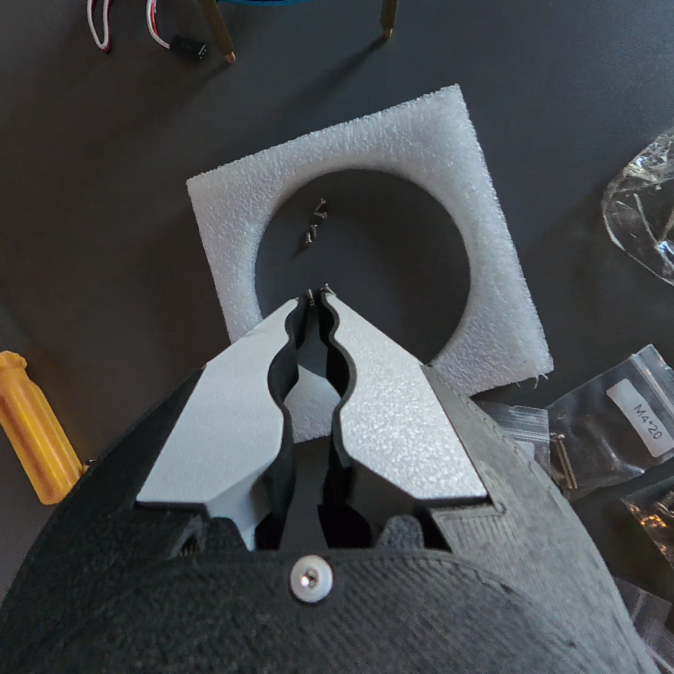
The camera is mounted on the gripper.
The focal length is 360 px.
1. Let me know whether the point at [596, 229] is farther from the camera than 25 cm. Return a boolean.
False
